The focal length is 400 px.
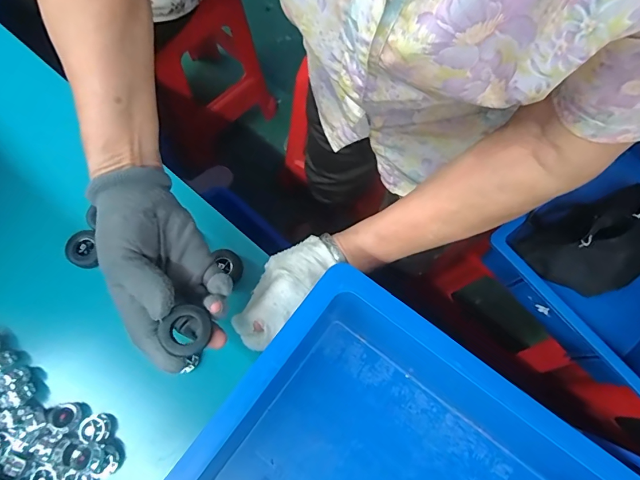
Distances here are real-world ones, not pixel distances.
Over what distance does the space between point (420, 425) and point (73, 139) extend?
652 millimetres

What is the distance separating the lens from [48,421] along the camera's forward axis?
1.150ft

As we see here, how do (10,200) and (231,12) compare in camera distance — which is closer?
(10,200)

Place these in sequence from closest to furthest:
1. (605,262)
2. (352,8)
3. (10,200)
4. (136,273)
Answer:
(352,8), (136,273), (10,200), (605,262)

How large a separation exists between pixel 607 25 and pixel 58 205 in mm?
683

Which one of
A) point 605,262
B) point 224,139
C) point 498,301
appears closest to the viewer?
point 605,262

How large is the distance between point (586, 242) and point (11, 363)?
773mm

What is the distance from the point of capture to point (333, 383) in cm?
38.2

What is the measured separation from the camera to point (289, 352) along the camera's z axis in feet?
0.949

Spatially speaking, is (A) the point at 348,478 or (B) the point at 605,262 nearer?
(A) the point at 348,478

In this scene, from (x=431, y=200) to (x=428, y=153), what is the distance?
0.148 metres

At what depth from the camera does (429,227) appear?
345mm

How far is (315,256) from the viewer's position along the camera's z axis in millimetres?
383

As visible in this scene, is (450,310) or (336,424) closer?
(336,424)

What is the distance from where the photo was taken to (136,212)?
0.294 meters

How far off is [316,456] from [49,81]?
2.113 feet

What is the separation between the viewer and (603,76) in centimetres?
20.4

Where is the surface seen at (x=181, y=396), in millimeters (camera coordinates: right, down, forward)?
(-135, 152, 389)

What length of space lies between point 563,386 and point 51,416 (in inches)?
39.60

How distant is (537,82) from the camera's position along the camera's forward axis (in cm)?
21.0

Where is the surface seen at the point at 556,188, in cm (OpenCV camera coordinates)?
(16.7, -3.6, 28.3)

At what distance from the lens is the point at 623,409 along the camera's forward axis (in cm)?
82.9

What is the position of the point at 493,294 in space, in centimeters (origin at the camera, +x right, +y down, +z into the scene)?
(50.2, 15.7, 116.1)
